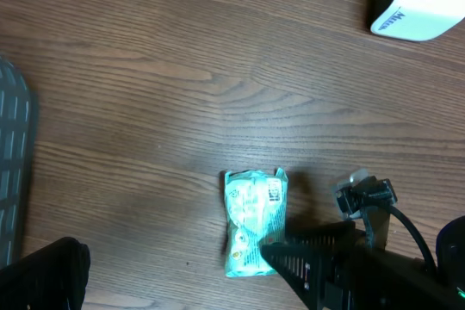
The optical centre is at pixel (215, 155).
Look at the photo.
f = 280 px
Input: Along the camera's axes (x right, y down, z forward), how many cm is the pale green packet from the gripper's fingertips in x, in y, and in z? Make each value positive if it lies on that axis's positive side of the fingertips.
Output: (4.9, 0.5, 22.5)
